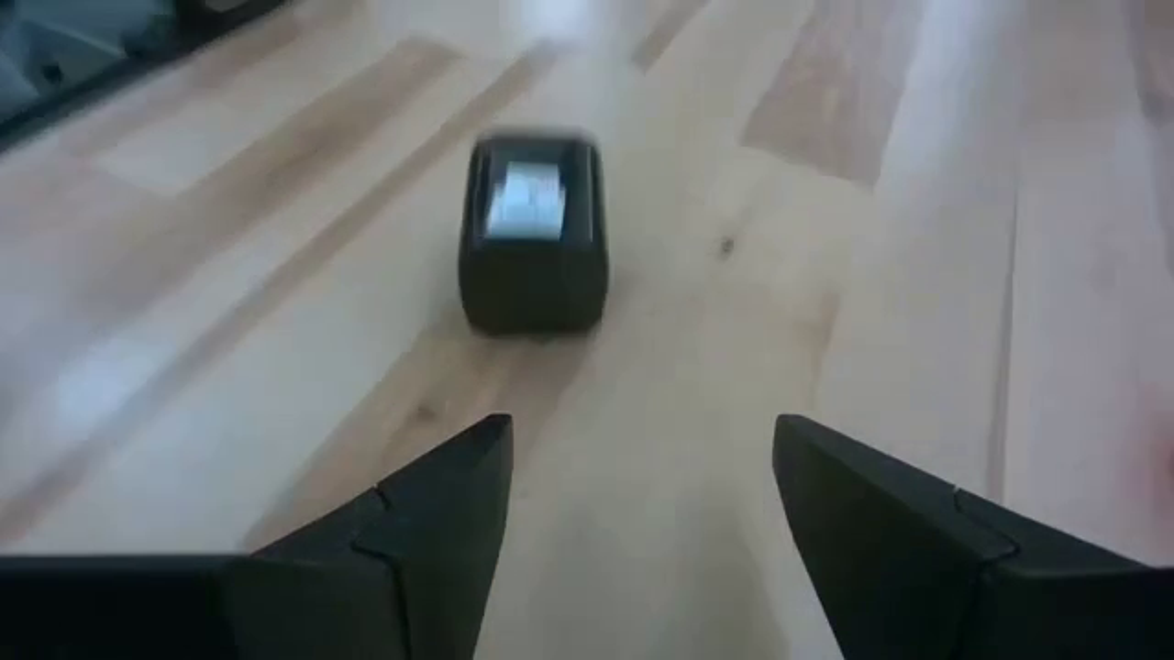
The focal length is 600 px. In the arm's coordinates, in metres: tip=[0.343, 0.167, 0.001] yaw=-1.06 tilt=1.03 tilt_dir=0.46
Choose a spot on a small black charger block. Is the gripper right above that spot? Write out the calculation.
Small black charger block: at (532, 231)
Where the gripper would land: (632, 483)
Gap right in the image ≈ -0.024 m
Gap up in the image ≈ 0.040 m
Image right, in the arm's axes = (cos(yaw), sin(yaw)) = (cos(-1.06), sin(-1.06)) = (0.489, -0.872)
Image up, in the arm's axes = (-sin(yaw), cos(yaw)) = (0.872, 0.489)
Move = gap right × image right + gap up × image up = -0.024 × (0.489, -0.872) + 0.040 × (0.872, 0.489) = (0.023, 0.040) m
Target = tip + move = (0.343, 0.167) + (0.023, 0.040) = (0.366, 0.207) m
Length of the move = √(0.023² + 0.040²) = 0.046 m
Lined up (within 0.02 m)? 0.046 ≥ 0.02, so no
